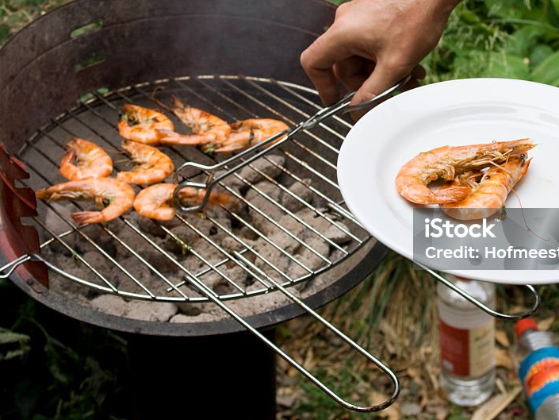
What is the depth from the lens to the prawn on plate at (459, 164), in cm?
188.0
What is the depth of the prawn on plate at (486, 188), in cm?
180.4
